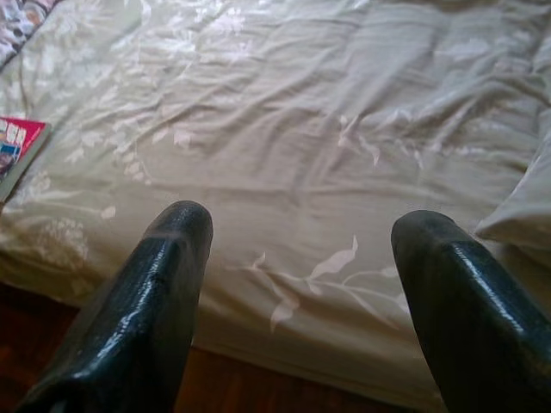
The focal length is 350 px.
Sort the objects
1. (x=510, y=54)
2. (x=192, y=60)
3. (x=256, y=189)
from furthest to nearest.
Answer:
(x=192, y=60), (x=510, y=54), (x=256, y=189)

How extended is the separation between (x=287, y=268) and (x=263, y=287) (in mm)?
37

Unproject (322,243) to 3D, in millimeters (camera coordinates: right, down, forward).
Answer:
(53, 45, 410)

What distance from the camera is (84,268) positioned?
47.1cm

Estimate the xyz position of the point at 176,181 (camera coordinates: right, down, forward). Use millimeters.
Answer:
(-144, -34, 487)

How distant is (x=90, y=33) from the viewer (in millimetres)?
717

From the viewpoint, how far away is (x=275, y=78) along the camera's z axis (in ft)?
1.867

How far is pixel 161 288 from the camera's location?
6.3 cm

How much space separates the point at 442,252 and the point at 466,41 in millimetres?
624

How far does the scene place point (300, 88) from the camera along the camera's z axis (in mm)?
549

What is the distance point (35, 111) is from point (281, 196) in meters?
0.484

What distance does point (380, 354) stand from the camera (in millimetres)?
362

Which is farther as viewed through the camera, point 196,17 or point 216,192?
point 196,17

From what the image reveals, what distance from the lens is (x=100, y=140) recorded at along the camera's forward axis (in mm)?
550

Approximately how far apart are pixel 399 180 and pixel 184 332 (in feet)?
1.334

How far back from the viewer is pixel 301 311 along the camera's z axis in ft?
1.271

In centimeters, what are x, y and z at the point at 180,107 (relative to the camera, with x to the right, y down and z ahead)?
(-16.0, -16.2, 56.4)

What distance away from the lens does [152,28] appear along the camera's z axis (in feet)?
2.291

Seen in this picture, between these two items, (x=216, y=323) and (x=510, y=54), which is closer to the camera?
(x=216, y=323)

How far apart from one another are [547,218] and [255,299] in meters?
0.297

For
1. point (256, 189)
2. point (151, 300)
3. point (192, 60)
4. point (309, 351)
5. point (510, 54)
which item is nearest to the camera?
point (151, 300)

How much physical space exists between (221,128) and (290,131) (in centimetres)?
10.7
